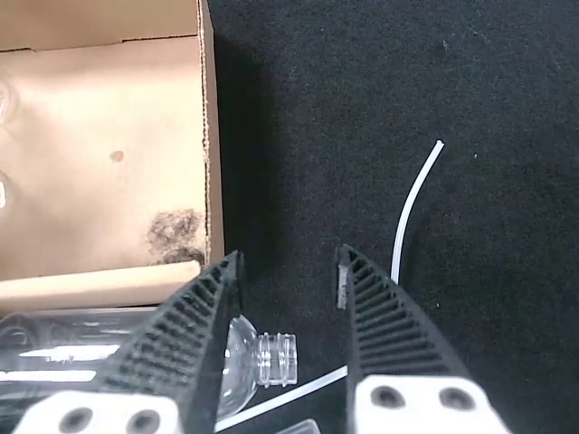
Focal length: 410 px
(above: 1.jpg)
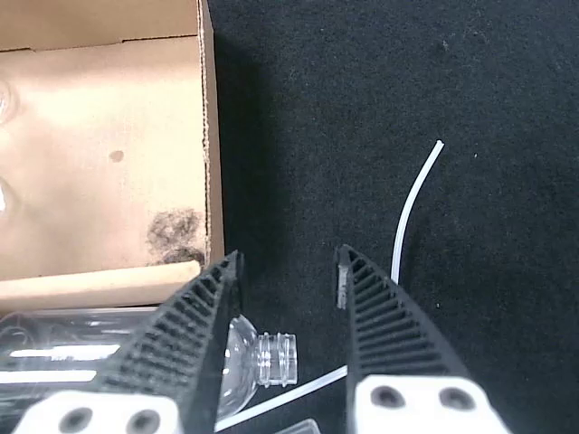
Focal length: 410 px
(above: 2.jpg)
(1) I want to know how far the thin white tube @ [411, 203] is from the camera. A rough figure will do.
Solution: Around 20cm.
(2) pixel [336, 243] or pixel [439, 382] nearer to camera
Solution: That would be pixel [439, 382].
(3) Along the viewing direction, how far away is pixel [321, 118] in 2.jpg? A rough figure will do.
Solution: Roughly 21cm.
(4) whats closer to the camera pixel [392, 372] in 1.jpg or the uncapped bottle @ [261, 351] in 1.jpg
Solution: Pixel [392, 372] in 1.jpg is closest.
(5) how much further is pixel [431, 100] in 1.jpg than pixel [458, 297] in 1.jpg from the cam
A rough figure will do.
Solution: 3cm farther.
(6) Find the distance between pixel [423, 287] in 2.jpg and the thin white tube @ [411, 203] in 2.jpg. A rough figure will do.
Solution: Somewhere around 4cm.
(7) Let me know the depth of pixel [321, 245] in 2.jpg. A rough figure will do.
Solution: That's 19cm.
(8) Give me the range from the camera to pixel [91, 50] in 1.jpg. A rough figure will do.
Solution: 23cm, roughly.
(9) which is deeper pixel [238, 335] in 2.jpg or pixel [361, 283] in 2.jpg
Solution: Pixel [238, 335] in 2.jpg is further.
